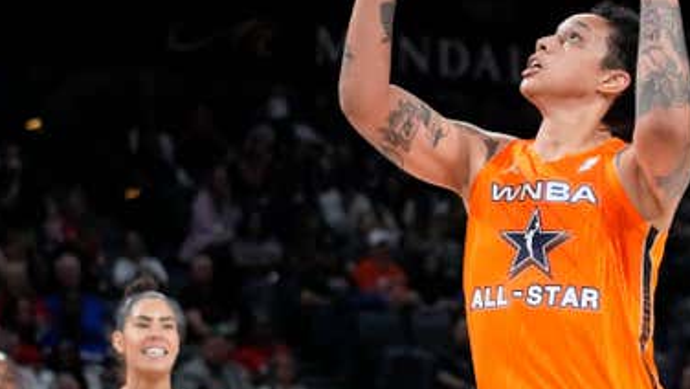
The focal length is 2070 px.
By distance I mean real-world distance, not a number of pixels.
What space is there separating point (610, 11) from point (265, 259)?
37.9 ft

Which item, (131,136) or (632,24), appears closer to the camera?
(632,24)

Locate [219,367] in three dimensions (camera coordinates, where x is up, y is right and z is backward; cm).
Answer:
(-119, -86, -1423)

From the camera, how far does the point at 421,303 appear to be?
650 inches

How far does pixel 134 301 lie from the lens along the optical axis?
7.86 m

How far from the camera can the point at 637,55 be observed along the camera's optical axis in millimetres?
4944

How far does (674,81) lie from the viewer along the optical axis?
468 centimetres

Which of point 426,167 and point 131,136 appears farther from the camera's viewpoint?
point 131,136

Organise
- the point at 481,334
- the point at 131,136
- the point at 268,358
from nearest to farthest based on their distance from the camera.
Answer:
1. the point at 481,334
2. the point at 268,358
3. the point at 131,136

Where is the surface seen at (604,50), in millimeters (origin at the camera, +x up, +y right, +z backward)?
(364, 656, -5206)

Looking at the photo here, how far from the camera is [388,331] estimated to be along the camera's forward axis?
53.5 feet

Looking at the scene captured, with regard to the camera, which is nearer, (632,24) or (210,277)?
(632,24)

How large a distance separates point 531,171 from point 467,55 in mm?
16651

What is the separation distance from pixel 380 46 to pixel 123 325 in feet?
10.0

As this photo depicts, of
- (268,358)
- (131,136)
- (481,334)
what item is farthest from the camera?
(131,136)

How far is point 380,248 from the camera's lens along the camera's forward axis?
1692 cm

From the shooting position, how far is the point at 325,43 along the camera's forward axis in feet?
68.0

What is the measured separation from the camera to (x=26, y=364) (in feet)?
44.2

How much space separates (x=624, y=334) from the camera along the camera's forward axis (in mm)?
4916

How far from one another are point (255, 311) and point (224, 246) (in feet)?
2.20

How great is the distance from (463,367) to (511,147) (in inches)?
424

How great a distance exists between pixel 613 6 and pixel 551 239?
71cm

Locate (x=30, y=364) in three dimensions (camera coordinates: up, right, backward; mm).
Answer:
(-1100, -2040, -13485)
